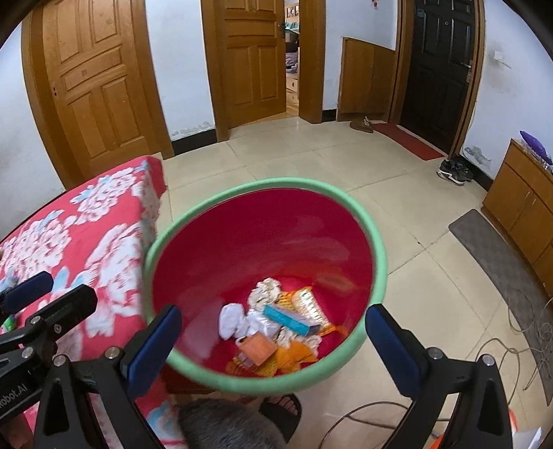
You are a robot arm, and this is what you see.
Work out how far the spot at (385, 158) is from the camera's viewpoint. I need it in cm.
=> Depth: 144.6 centimetres.
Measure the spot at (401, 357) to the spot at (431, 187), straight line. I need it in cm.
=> I get 153.5 centimetres.
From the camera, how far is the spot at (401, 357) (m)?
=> 0.065 metres from the camera.
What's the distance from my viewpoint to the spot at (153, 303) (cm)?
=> About 17.9 centimetres from the camera.
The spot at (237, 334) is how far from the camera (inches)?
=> Roughly 13.7 inches from the viewpoint.
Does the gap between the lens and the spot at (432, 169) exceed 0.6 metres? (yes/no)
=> yes
